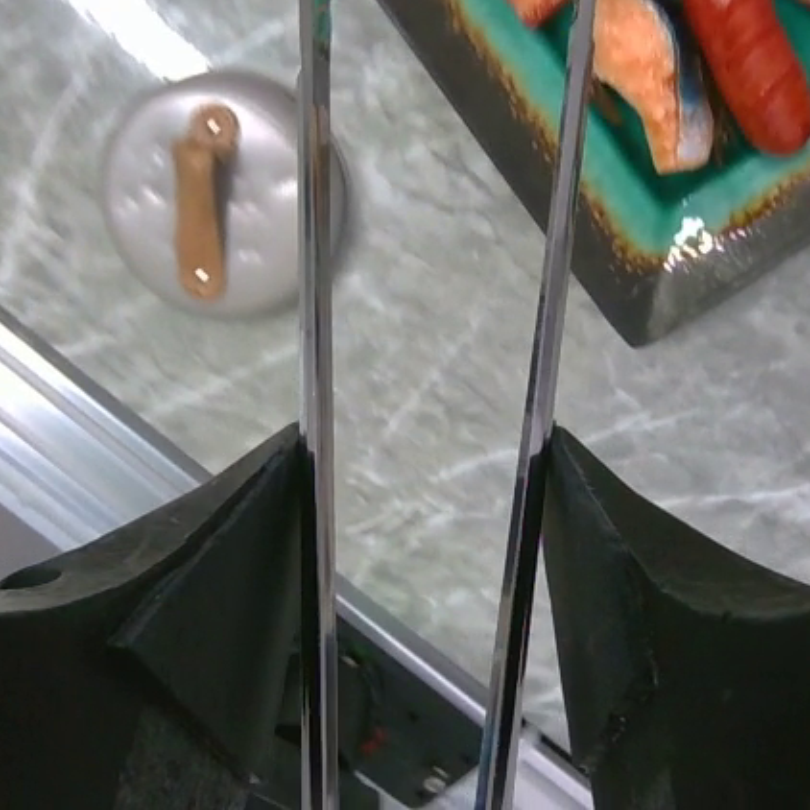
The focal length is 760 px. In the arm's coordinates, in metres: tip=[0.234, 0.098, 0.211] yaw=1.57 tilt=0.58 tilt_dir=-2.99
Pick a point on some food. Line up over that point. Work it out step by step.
Food: at (755, 66)
Where the gripper would land: (490, 253)
Error right in the image ≈ 0.096 m
Error up in the image ≈ 0.077 m
Image right, in the arm's axes = (cos(yaw), sin(yaw)) = (cos(1.57), sin(1.57)) = (0.001, 1.000)
Image up, in the arm's axes = (-sin(yaw), cos(yaw)) = (-1.000, 0.001)
Move = error right × image right + error up × image up = 0.096 × (0.001, 1.000) + 0.077 × (-1.000, 0.001) = (-0.077, 0.096) m
Target = tip + move = (0.234, 0.098) + (-0.077, 0.096) = (0.157, 0.194) m
Distance to move = √((-0.077)² + 0.096²) = 0.123 m
Lined up to begin with (within 0.02 m)? 0.123 ≥ 0.02, so no
